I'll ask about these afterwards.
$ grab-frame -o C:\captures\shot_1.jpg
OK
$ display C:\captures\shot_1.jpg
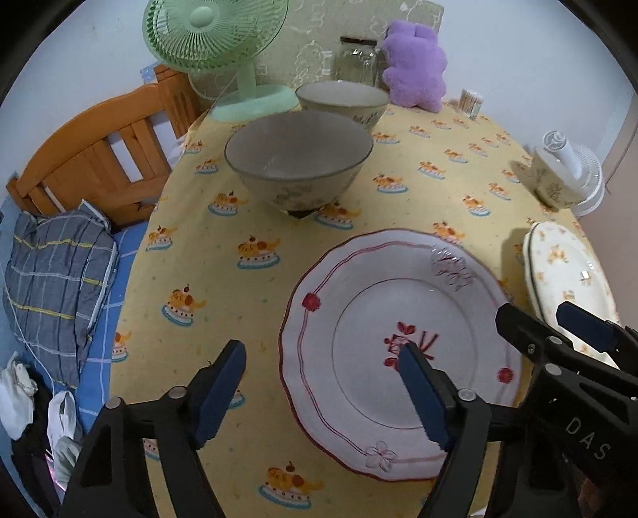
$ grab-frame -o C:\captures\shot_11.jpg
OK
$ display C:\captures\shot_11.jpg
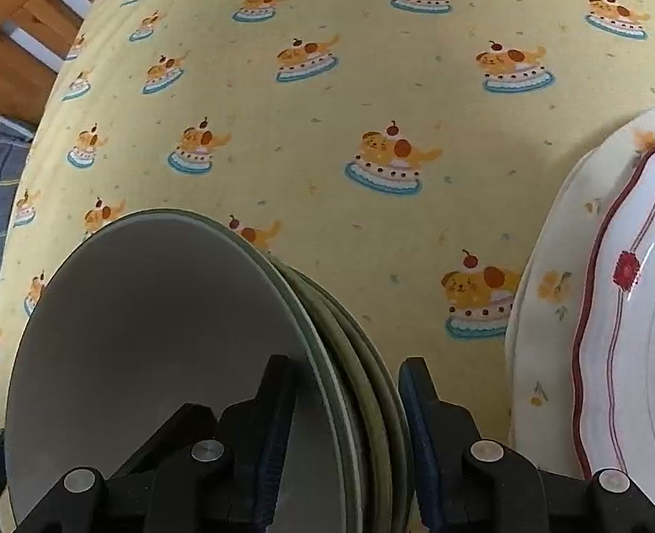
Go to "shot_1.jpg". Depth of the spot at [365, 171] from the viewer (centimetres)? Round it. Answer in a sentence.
Seen from the camera, the spot at [365, 171] lies at a depth of 27 centimetres.
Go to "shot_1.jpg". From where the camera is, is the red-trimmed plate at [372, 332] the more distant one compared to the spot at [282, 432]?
Yes.
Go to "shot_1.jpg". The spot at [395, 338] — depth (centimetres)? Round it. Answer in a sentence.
The depth of the spot at [395, 338] is 17 centimetres.
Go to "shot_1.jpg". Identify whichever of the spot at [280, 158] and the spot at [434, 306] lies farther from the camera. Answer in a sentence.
Between the spot at [434, 306] and the spot at [280, 158], the one that lies farther from the camera is the spot at [280, 158].
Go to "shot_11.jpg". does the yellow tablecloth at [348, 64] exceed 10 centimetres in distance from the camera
Yes.
